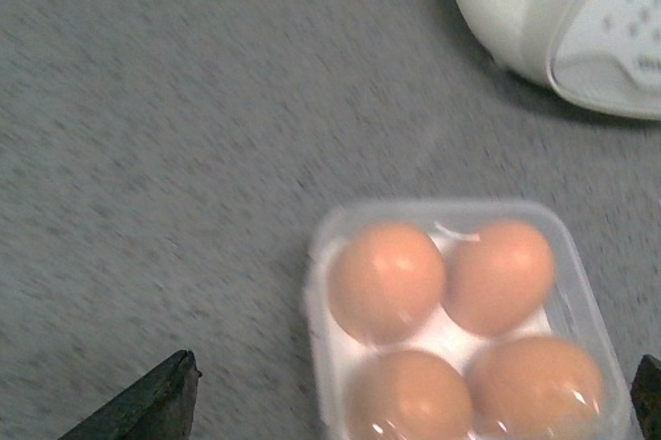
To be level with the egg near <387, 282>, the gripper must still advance 2.8 inches.
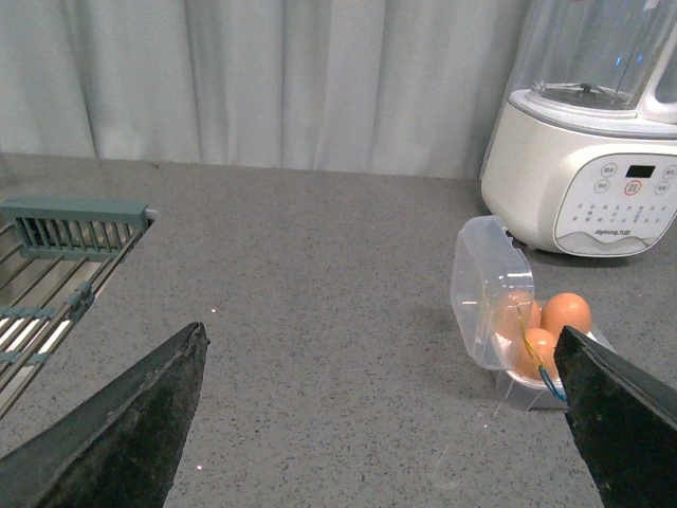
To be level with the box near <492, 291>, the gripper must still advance 6.7 inches.
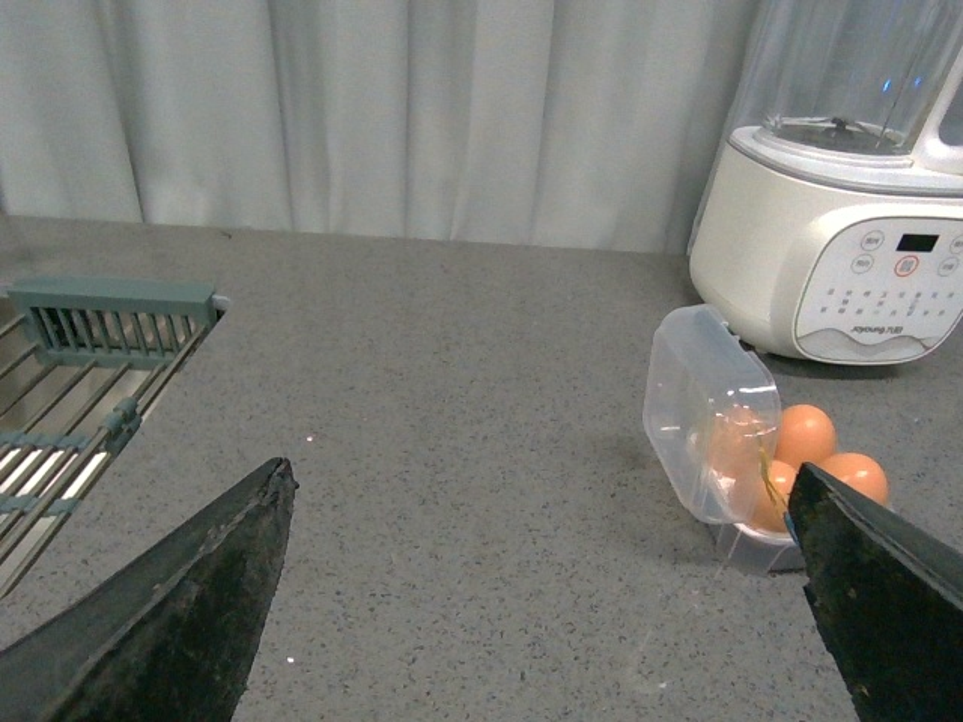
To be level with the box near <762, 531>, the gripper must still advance 6.5 inches.
